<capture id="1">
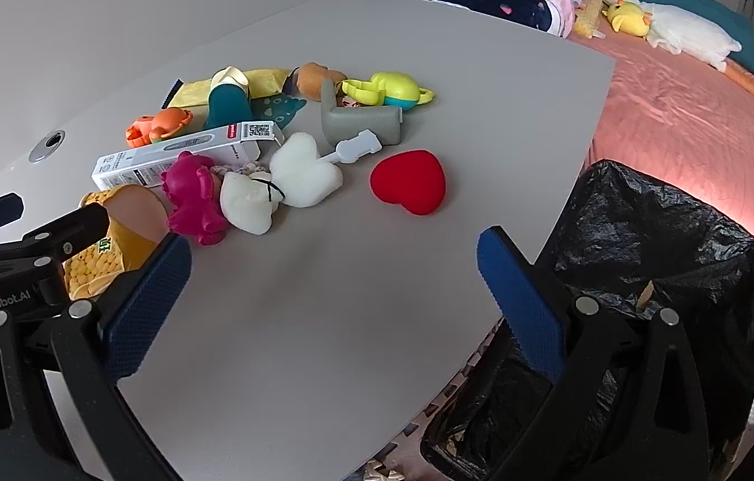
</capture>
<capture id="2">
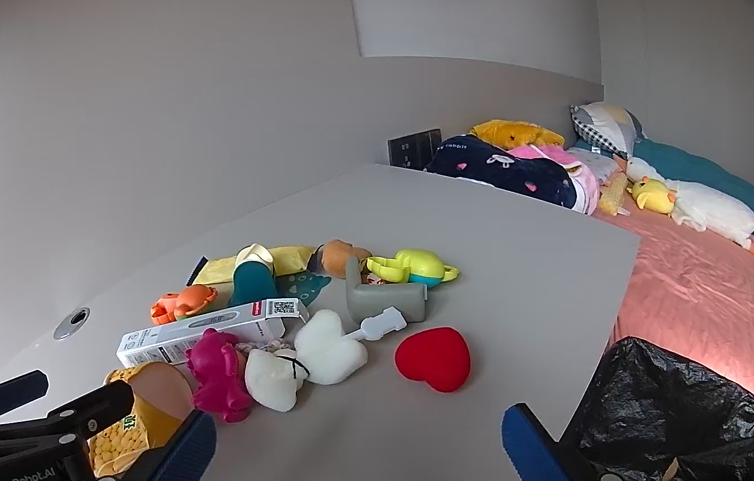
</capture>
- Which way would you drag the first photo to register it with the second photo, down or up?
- Down.
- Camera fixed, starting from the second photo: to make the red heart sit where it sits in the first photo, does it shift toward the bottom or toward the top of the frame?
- Toward the top.
